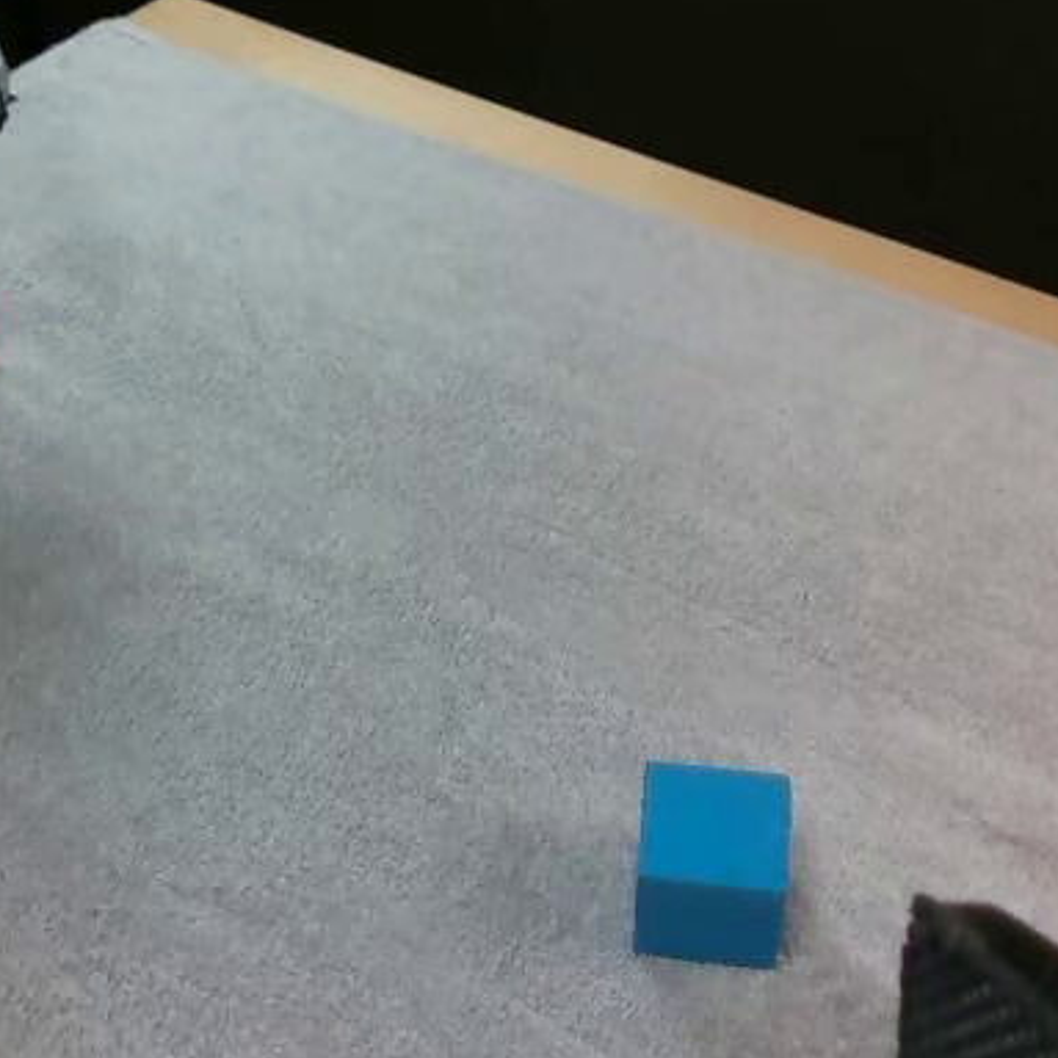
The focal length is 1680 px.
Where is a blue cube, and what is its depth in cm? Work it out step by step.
Location: (711, 885)
Opposite edges: (708, 960), (720, 770)
Apparent span = sqrt((720 - 708)^2 + (960 - 770)^2) = 190 px
Actual span: about 5.3 cm
Distance = focal length * actual span / apparent span = 1680 * 5.3 / 190 = 46.9 cm
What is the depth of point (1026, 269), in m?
0.91
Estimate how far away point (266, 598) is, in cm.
59.9
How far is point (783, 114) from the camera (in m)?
0.95
